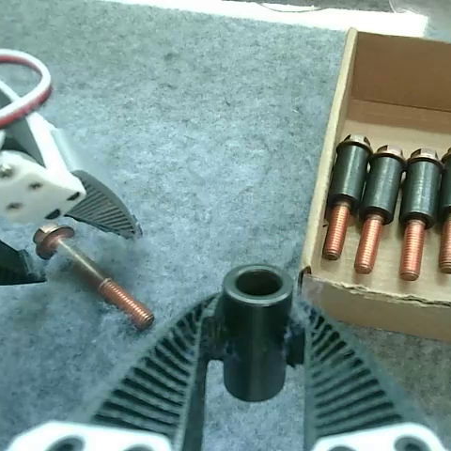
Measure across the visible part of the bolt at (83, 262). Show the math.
Real size: about 7.2 cm
Edge pixels: (37, 229), (152, 312)
Size in pixels = sqrt((152 - 37)^2 + (312 - 229)^2) = 142 px
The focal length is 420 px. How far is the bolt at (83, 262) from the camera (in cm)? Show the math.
Distance from the camera = focal length * real size / size in pixels = 420 * 7.2 / 142 = 21.3 cm
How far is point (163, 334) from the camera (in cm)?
10.4
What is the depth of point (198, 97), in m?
0.282
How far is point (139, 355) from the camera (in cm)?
9.5
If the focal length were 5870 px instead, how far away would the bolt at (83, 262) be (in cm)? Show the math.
Distance from the camera = focal length * real size / size in pixels = 5870 * 7.2 / 142 = 297.6 cm
